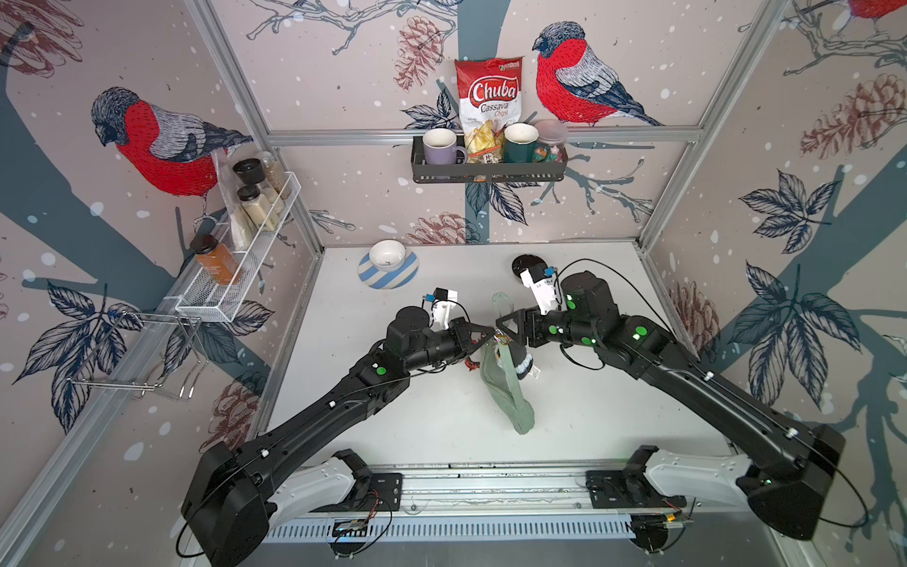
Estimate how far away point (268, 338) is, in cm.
98.6
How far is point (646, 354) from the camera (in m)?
0.482
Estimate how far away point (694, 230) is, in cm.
102.5
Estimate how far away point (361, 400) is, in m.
0.516
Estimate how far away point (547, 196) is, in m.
1.170
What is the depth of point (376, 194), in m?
1.129
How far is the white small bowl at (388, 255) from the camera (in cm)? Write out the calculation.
Real span ≈ 12.0 cm
Edges: (369, 255), (406, 255)
Span in the image = 406 − 369 = 37 px
Focal length ≈ 340 px
Distance = focal length × real span ÷ span in the image = 340 × 12.0 ÷ 37 = 110.3 cm
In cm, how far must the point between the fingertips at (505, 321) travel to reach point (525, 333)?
9.3
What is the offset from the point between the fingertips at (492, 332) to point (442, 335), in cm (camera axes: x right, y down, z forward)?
-10.0, -0.5, -6.6
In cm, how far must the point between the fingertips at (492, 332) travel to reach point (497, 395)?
14.5
